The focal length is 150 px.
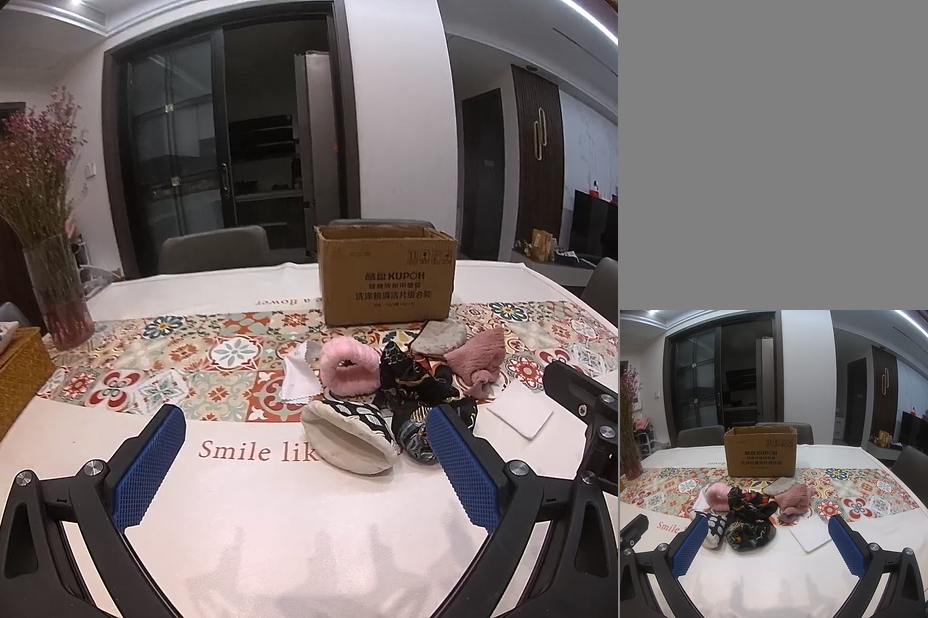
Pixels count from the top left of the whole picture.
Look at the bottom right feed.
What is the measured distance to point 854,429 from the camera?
10.141 feet

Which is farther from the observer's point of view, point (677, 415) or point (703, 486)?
point (677, 415)

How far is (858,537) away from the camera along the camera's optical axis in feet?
0.229

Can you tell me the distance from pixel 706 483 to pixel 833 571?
1.499 ft

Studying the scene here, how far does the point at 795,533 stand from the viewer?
287 mm

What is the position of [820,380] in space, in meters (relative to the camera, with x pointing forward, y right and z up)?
(1.349, 0.503, 0.916)

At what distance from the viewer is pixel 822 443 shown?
1.667 m

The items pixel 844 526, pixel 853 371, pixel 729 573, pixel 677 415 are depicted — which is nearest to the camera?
pixel 844 526

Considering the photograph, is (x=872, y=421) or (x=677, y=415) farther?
(x=872, y=421)

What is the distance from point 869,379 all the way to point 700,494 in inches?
124.31

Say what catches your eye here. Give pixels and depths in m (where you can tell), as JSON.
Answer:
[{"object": "pink knit cloth", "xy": [794, 502], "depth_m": 0.333}, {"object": "black patterned scarf", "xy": [751, 518], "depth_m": 0.286}, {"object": "open cardboard box", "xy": [762, 454], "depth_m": 0.464}, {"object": "grey pouch", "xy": [779, 486], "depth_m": 0.427}, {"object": "fluffy pink ring", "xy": [717, 496]}]

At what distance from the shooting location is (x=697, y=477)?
0.502 m

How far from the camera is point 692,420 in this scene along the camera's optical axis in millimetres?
1685

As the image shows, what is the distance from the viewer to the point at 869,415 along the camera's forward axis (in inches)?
89.65

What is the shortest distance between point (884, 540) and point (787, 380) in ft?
5.129

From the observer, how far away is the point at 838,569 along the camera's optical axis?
7.90 inches

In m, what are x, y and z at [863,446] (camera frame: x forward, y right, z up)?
(2.564, 1.832, 0.385)

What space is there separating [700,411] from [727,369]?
7.263 feet
